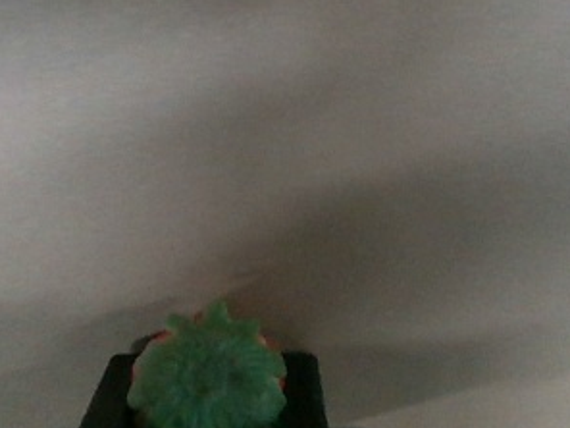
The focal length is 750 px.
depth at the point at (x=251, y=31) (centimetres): 12.8
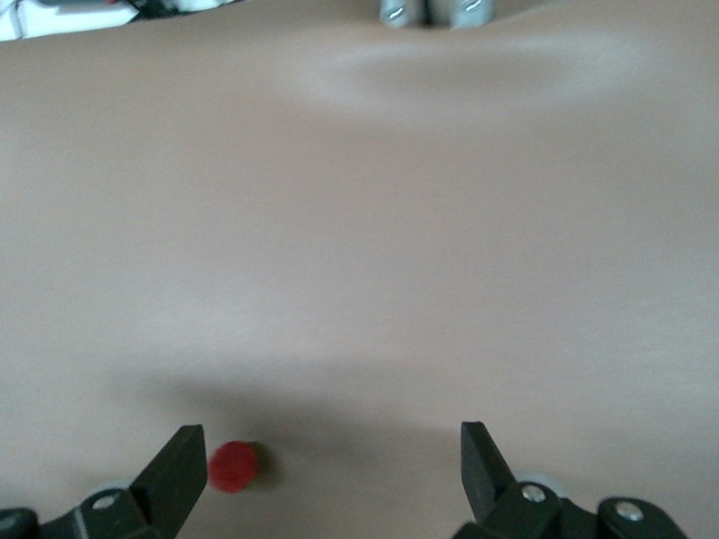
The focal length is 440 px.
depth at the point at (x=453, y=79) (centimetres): 31.7
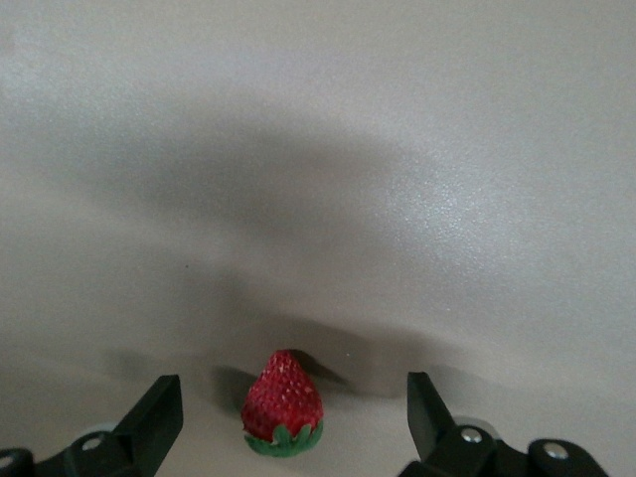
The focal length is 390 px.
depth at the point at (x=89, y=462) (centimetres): 9.6
